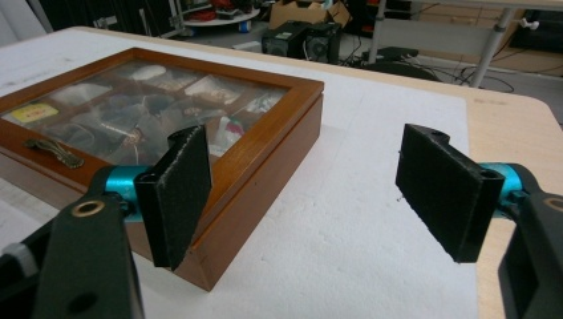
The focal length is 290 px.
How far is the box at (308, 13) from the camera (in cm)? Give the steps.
Physical size ≈ 65.7 cm
Edges: (271, 14), (348, 13)
Size in the image = √((348 - 271)² + (14 - 13)²) = 77 px
Distance from the camera = focal length × physical size / size in the image = 290 × 65.7 / 77 = 247.4 cm
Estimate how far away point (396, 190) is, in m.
0.252
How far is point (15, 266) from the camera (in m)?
0.062
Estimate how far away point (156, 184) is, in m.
0.072
